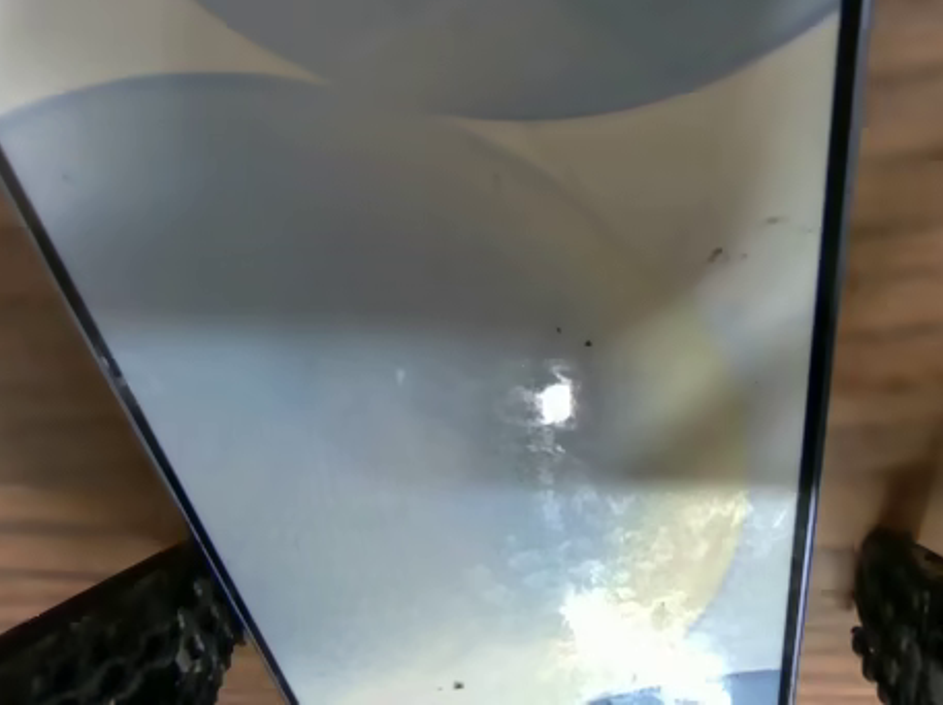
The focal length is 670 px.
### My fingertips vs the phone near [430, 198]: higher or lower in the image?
lower

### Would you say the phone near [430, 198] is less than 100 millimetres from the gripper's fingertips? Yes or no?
yes

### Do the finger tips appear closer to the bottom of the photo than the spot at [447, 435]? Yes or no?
yes

